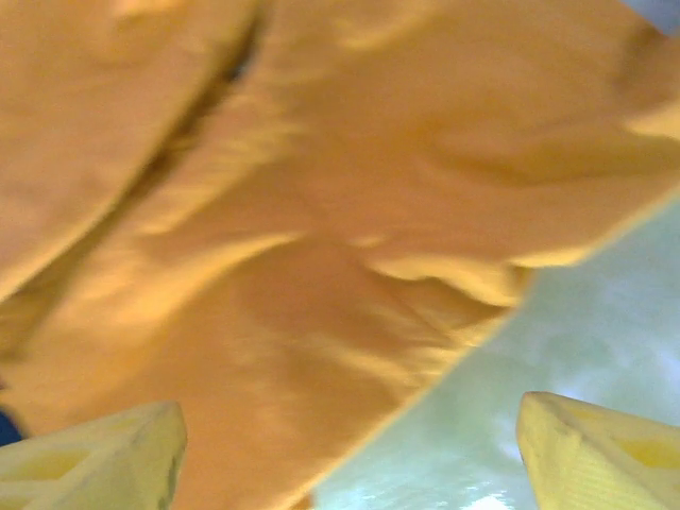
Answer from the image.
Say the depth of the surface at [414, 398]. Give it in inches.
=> The camera is 5.7 in from the surface at [414, 398].
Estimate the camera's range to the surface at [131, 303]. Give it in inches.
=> It's roughly 6.5 in from the lens.
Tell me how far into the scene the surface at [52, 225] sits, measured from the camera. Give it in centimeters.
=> Roughly 16.4 cm from the viewpoint.
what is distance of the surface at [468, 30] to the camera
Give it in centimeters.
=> Looks like 15.9 cm.
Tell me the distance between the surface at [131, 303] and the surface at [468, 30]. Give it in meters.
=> approx 0.170 m
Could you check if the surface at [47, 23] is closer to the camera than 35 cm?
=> yes
